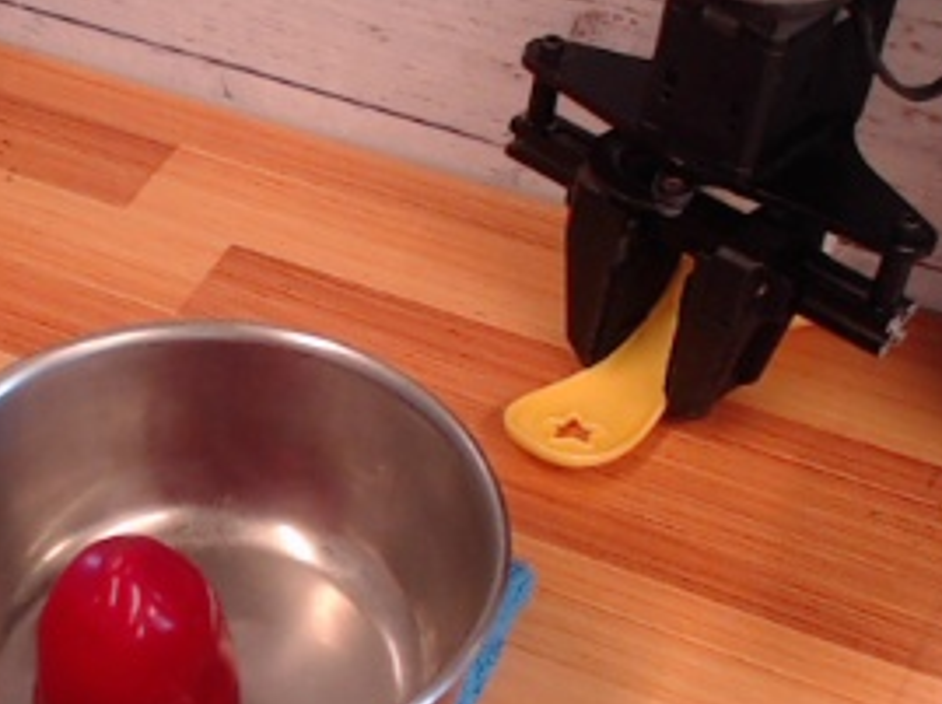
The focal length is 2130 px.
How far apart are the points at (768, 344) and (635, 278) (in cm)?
3.4
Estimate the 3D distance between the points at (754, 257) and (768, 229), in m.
0.007
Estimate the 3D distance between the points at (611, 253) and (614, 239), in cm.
0.4
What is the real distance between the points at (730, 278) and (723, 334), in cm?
1.4
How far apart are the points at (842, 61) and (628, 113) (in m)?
0.045
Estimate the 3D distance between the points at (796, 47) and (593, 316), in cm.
8.5
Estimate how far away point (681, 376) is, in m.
0.479
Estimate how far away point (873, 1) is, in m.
0.443
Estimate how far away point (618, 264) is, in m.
0.484
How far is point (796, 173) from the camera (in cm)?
44.8
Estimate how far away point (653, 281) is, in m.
0.502
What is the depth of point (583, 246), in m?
0.482
